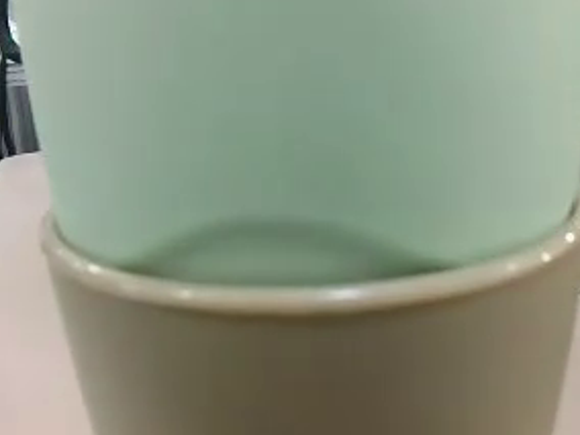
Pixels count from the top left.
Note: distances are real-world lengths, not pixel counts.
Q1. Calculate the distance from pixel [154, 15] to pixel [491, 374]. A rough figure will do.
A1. About 5 cm apart.

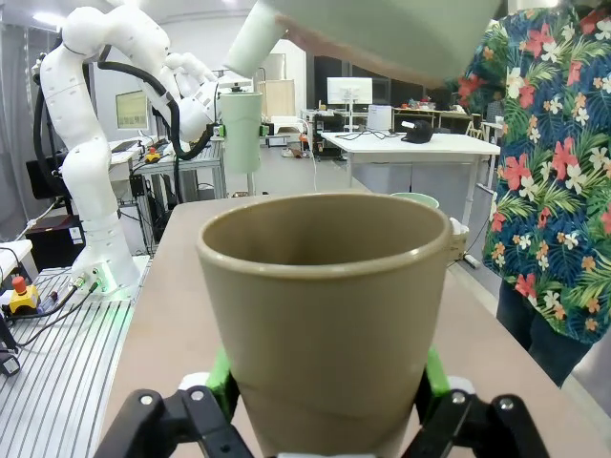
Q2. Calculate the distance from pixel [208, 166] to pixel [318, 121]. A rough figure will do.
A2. About 340 cm apart.

